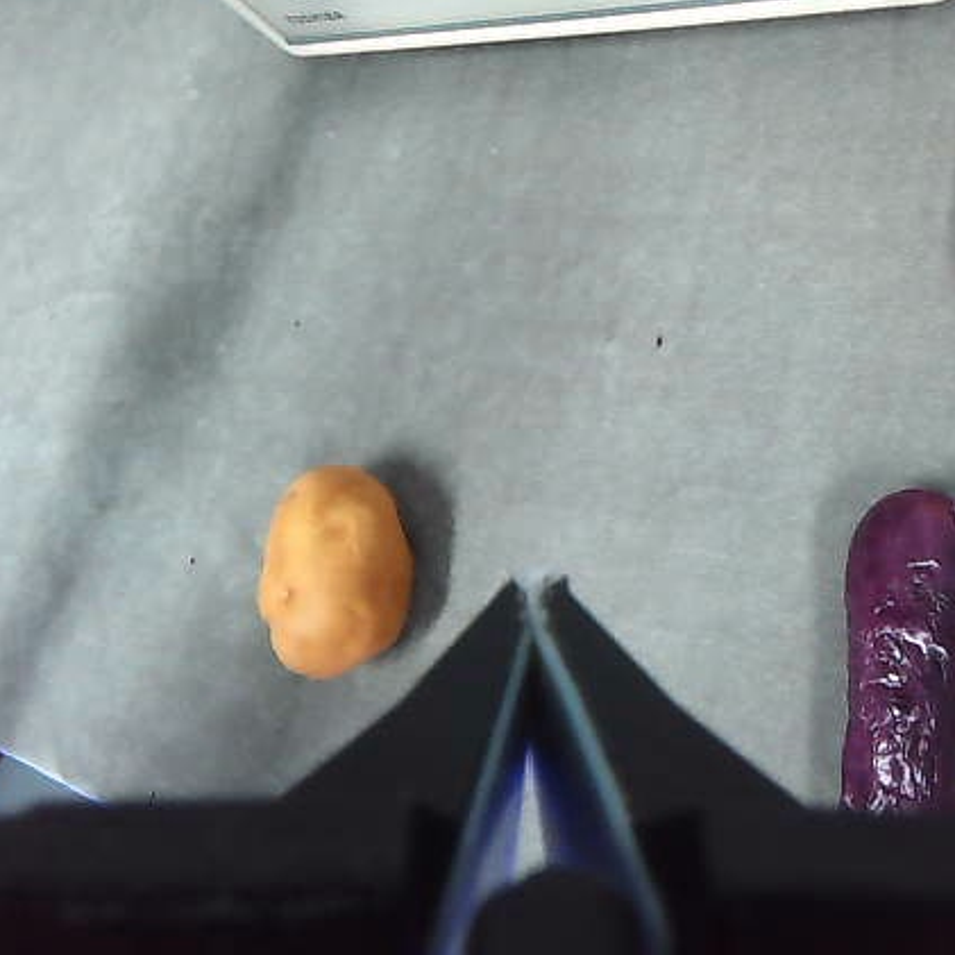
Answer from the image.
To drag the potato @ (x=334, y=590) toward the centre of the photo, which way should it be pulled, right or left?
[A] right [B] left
A

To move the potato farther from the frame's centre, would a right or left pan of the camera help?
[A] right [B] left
A

